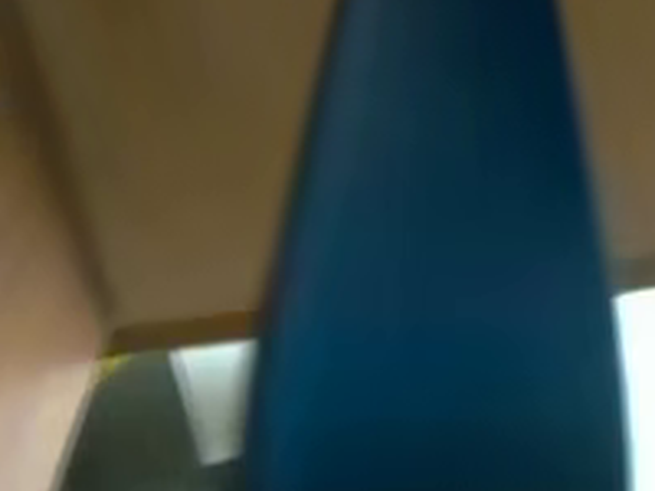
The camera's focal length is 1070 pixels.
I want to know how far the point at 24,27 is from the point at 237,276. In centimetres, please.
About 27.4 centimeters apart.
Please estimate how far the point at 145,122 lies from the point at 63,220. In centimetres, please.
Close to 10.3 centimeters.
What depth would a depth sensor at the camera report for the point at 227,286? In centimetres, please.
96.3 centimeters from the camera.
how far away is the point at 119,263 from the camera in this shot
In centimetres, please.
The camera is 96.3 centimeters from the point at 119,263.
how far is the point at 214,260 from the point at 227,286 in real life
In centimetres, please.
Somewhere around 2.7 centimeters.
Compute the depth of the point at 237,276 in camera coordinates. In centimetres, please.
I'd say 95.7 centimeters.
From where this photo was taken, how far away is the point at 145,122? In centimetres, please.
Somewhere near 90.3 centimeters.
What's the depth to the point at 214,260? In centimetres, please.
About 95.3 centimeters from the camera.
